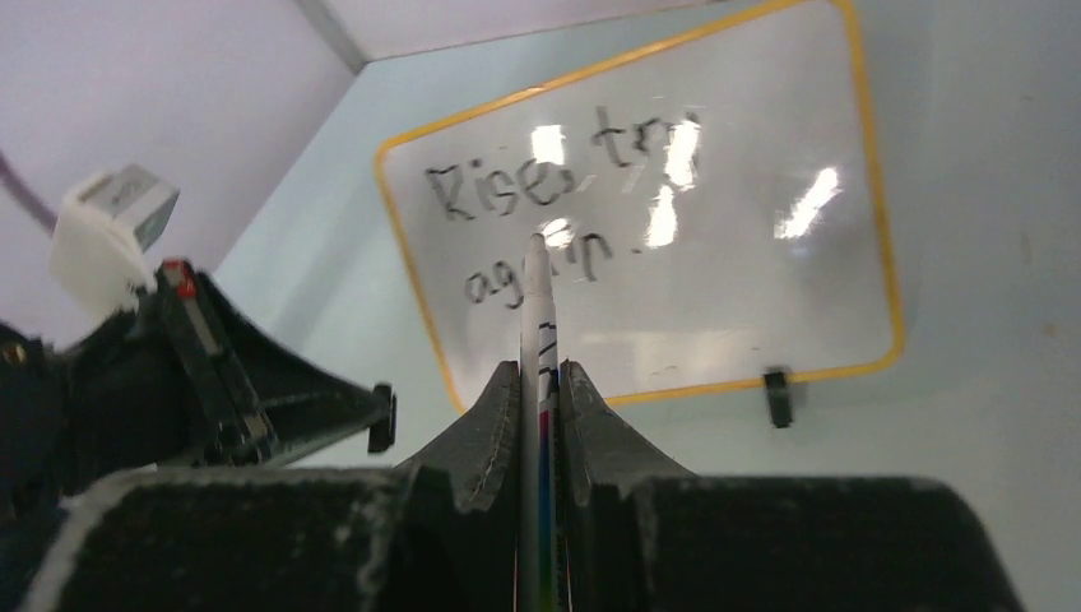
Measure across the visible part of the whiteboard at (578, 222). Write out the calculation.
Actual span ≈ 29.7 cm
Endpoints: (402, 249), (879, 178)
Span in the image = √((879 − 402)² + (249 − 178)²) = 482 px
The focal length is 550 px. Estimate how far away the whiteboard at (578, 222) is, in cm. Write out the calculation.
Distance = focal length × actual span ÷ span in the image = 550 × 29.7 ÷ 482 = 33.9 cm
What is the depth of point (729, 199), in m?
0.311
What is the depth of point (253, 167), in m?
0.840
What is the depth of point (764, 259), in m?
0.314
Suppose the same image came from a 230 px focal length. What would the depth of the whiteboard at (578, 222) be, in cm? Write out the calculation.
Distance = focal length × actual span ÷ span in the image = 230 × 29.7 ÷ 482 = 14.2 cm
